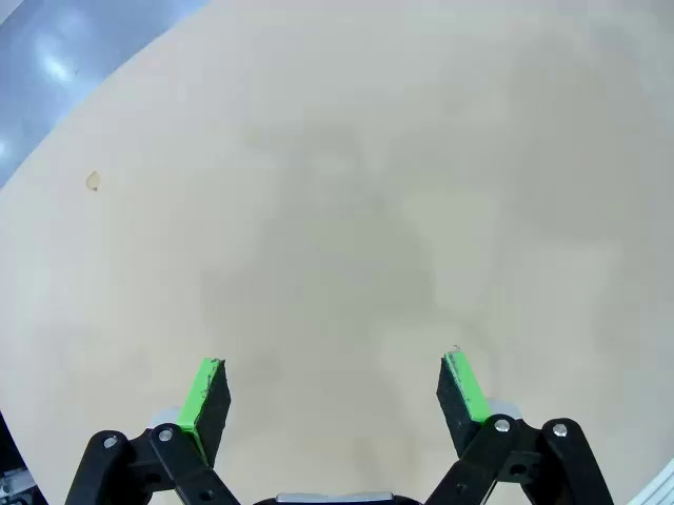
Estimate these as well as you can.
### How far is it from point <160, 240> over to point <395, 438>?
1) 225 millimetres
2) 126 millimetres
1

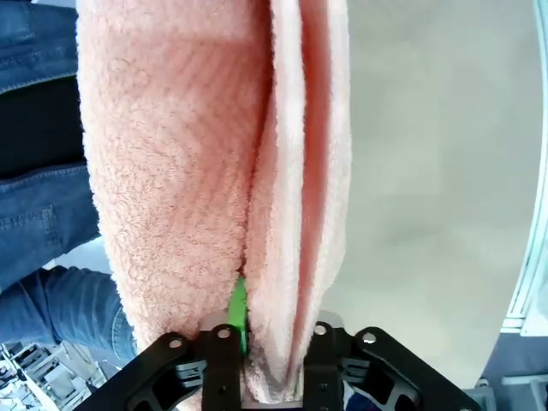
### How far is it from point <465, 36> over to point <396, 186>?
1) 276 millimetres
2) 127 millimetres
1

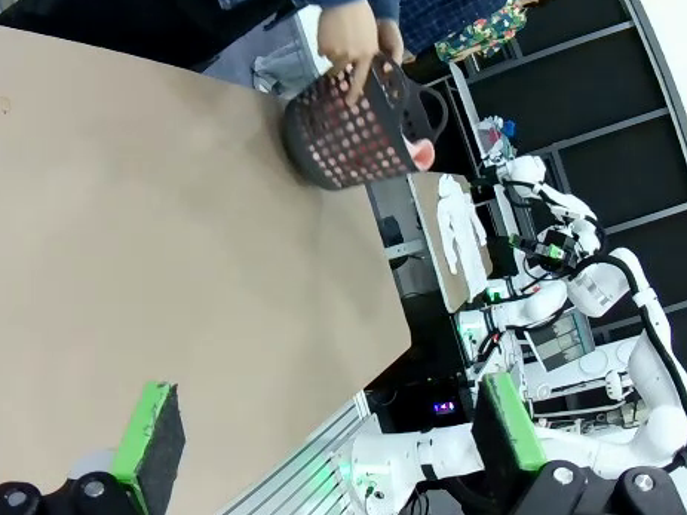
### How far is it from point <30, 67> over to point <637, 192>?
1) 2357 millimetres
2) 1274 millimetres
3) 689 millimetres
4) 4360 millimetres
4

